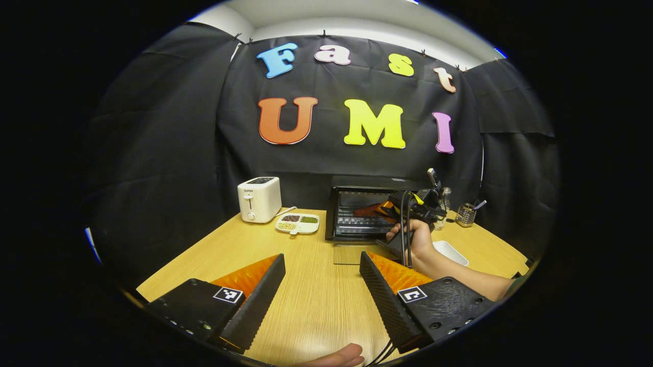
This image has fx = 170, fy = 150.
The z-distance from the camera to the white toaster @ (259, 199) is 520 mm.
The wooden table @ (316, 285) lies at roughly 281 mm from the camera.
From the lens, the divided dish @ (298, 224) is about 544 mm away.
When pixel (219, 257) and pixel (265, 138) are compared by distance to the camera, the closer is pixel (219, 257).
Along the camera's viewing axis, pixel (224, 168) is 746 mm out.
